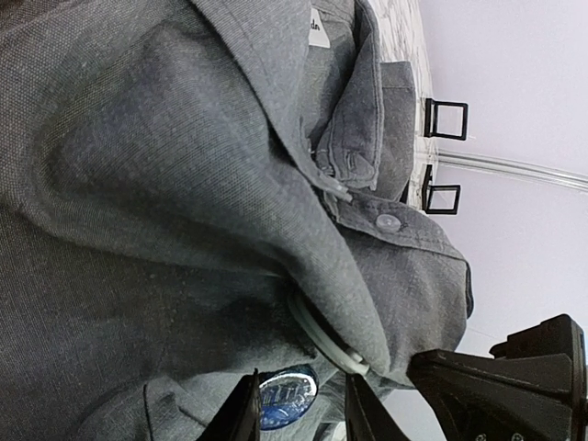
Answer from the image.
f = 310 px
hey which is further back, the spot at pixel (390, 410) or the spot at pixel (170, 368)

the spot at pixel (390, 410)

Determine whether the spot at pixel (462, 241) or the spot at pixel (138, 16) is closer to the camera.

the spot at pixel (138, 16)

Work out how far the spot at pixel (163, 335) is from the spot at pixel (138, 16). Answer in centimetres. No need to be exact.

9cm

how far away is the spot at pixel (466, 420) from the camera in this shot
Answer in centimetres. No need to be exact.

11cm

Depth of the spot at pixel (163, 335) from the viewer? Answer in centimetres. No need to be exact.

9cm

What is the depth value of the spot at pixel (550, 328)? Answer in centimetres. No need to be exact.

12cm

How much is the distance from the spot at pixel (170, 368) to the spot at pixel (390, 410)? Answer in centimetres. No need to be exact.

78cm

